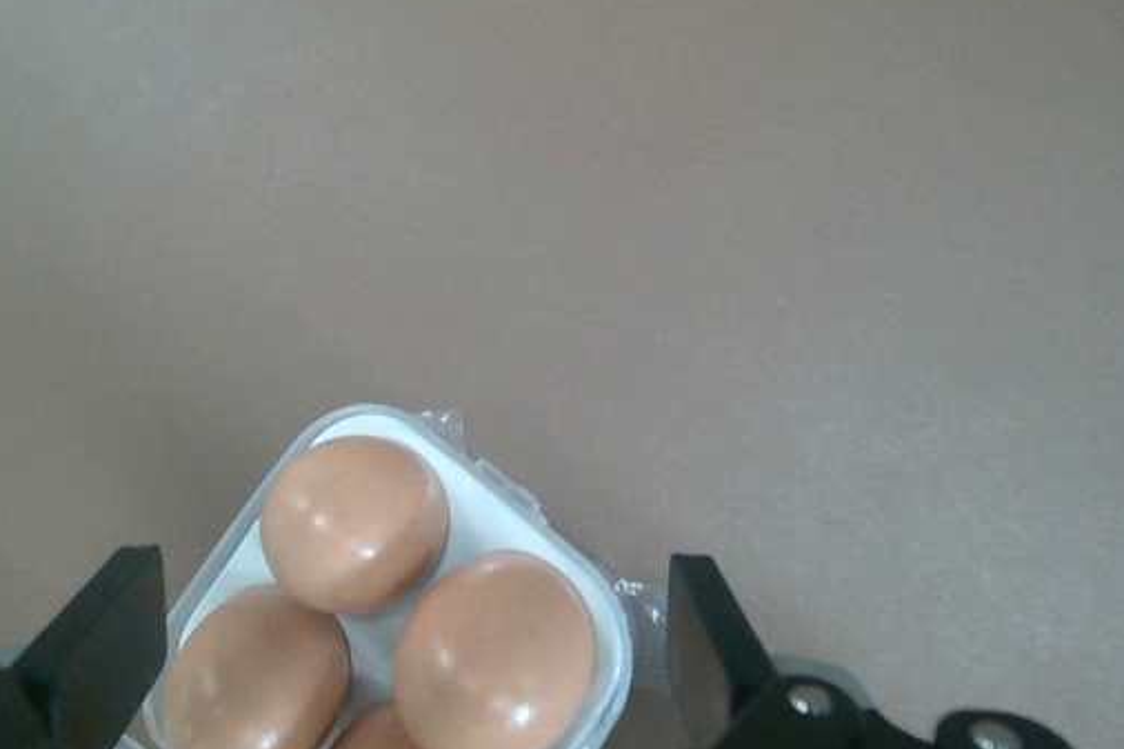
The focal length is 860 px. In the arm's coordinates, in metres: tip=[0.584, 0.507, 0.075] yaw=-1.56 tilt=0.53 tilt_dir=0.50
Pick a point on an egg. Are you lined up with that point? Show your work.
Egg: pixel (498, 647)
Spot straight below the gripper: (470, 573)
Offset right in the picture ≈ 0.008 m
Offset up in the picture ≈ -0.015 m
Picture right, in the arm's axes = (cos(yaw), sin(yaw)) = (cos(-1.56), sin(-1.56)) = (0.011, -1.000)
Picture up, in the arm's axes = (-sin(yaw), cos(yaw)) = (1.000, 0.011)
Move = offset right · picture right + offset up · picture up = 0.008 · (0.011, -1.000) + (-0.015) · (1.000, 0.011) = (-0.015, -0.008) m
New position = tip + move = (0.584, 0.507) + (-0.015, -0.008) = (0.569, 0.499) m
Distance to move = √((-0.015)² + (-0.008)²) = 0.017 m
Lined up (within 0.02 m)? 0.017 < 0.02, so yes
